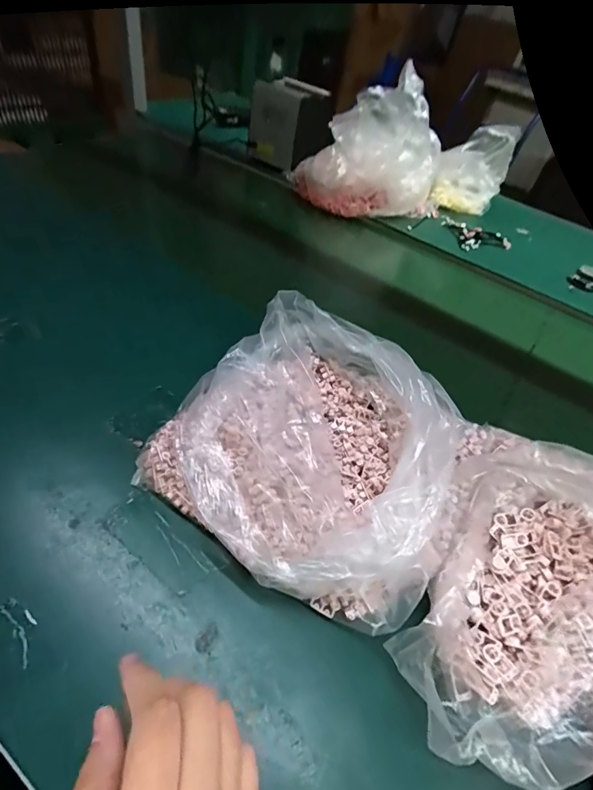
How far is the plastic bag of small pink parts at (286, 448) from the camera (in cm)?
37.4
